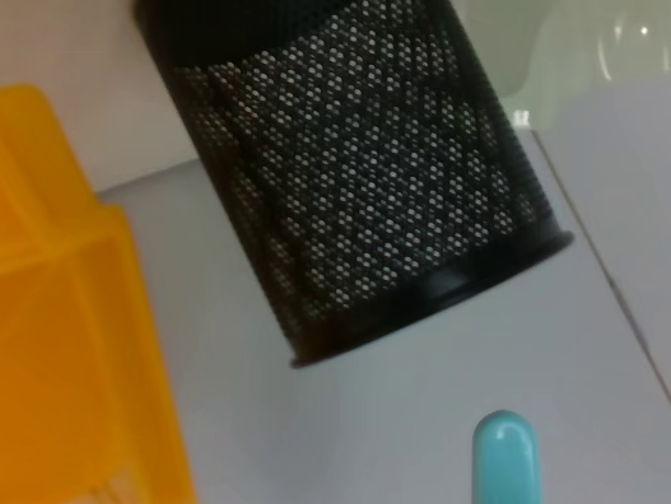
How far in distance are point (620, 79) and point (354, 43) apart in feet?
0.70

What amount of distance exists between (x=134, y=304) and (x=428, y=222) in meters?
0.07

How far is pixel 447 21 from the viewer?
0.20 metres

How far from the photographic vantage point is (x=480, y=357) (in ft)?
1.42

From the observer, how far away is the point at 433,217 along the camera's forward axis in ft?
0.58

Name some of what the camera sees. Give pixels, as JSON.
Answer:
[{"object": "trash can", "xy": [4, 329]}]

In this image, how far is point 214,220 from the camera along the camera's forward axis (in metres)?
0.39

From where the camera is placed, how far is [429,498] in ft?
1.32

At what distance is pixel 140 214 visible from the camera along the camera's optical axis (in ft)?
1.22

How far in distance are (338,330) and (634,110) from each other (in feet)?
1.34

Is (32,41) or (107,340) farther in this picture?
(32,41)

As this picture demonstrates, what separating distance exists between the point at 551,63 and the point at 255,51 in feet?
0.62

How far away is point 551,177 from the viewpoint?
1.595ft

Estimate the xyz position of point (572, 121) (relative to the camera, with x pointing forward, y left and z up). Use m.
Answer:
(0.502, -0.152, 0.084)

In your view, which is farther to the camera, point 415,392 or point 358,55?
point 415,392

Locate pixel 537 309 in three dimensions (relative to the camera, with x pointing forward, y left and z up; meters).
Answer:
(0.457, -0.119, -0.034)

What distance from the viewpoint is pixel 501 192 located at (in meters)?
0.18
